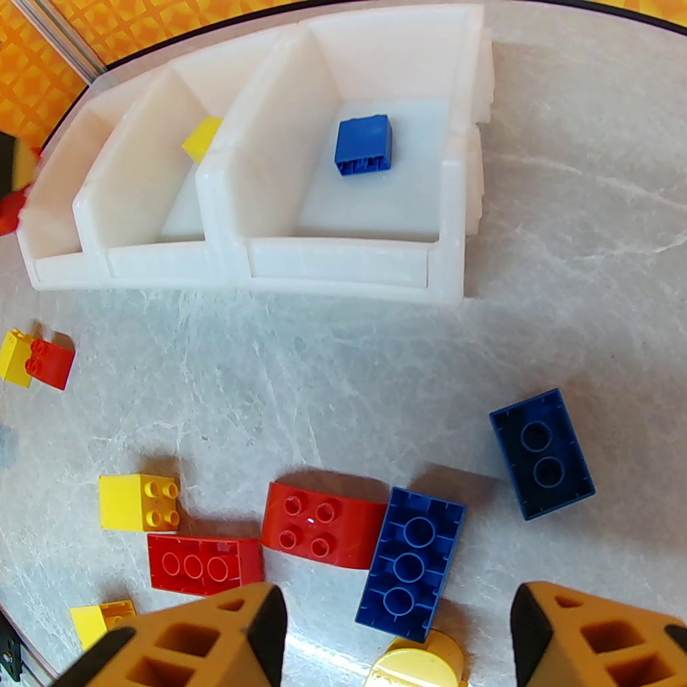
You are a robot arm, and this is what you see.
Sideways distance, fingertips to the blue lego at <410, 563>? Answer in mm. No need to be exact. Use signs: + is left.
-8
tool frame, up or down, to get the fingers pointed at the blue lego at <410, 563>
down
